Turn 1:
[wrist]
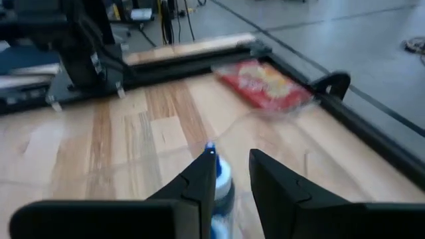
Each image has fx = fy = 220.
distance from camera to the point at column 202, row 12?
3.89 metres
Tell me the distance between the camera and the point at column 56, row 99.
0.35 metres
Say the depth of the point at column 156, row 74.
0.43 metres
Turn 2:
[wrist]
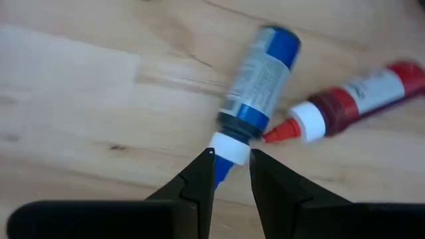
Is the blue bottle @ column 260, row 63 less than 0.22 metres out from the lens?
yep
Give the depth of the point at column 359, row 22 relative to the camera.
0.19 metres
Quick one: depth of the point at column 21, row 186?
0.16 metres
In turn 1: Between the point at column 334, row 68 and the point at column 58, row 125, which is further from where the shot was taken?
the point at column 334, row 68
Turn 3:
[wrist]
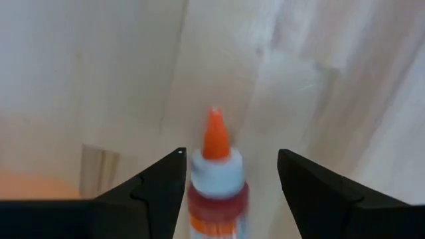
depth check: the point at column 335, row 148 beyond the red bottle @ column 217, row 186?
yep
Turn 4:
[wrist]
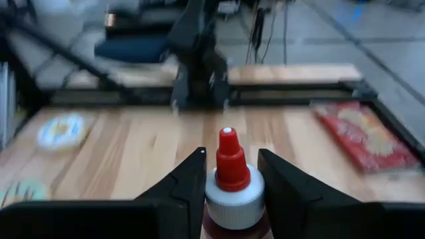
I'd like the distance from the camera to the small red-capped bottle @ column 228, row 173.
0.09 metres
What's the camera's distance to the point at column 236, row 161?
0.08 metres
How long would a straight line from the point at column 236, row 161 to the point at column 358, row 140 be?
0.38 metres
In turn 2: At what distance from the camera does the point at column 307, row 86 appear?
0.18 metres
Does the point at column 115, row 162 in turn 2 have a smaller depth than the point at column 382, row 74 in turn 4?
yep
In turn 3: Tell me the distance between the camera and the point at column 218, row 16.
0.11 metres
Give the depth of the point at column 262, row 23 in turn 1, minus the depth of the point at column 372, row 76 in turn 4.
1.15 metres
